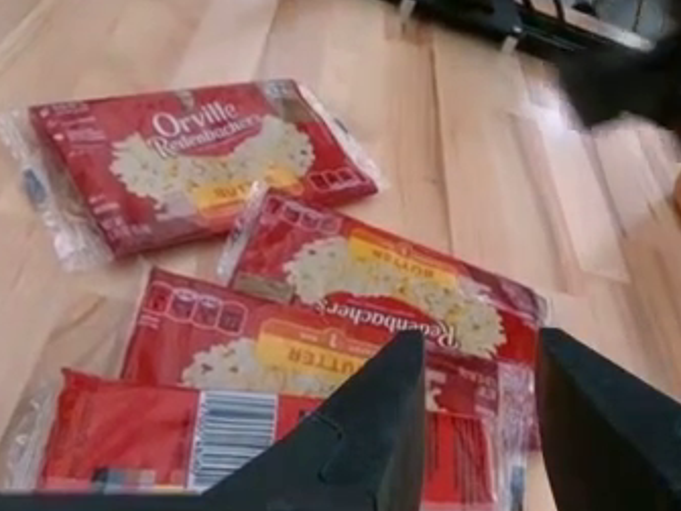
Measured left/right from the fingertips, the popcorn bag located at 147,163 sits 15 centimeters left.
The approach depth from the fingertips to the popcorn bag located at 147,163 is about 23 centimeters.
